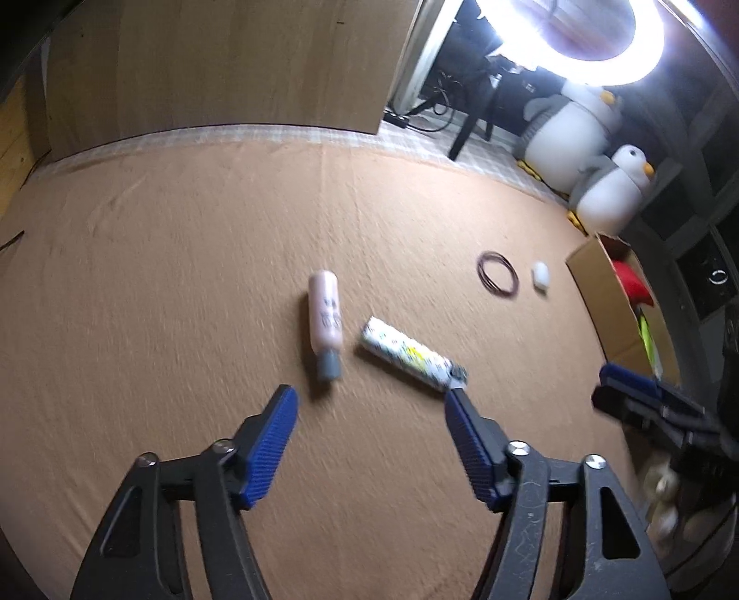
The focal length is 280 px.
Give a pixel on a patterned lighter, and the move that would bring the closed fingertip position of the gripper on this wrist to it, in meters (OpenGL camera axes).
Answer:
[411,358], offset (0.027, 0.006, -0.055)

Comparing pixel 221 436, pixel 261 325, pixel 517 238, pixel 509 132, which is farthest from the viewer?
pixel 509 132

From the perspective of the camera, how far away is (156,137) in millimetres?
235

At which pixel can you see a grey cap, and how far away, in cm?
[329, 365], 16.4 cm

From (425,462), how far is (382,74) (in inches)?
15.94

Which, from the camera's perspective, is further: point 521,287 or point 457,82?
point 457,82

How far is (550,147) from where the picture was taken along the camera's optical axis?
370 mm

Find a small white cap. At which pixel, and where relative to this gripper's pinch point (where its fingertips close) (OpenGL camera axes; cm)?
[542, 276], offset (18.7, 7.7, -13.9)

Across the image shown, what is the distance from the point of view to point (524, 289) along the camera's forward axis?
10.45 inches

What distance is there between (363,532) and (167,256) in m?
0.240

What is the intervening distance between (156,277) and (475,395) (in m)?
0.257

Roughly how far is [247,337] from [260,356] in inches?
0.63

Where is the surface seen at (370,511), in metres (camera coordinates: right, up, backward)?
(0.000, -0.120, -0.143)

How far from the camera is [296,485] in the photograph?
0.461 ft

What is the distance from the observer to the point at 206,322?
16.8 cm

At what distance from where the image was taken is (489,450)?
0.072 meters

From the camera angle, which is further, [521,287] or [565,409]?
[521,287]

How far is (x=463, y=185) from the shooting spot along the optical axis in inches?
12.70

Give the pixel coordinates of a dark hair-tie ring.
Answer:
(497, 276)

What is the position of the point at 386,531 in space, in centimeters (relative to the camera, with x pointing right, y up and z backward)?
(1.0, -13.5, -13.9)

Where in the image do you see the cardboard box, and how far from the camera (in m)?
(596, 296), 0.277 m

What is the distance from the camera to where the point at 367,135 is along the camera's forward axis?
325 millimetres
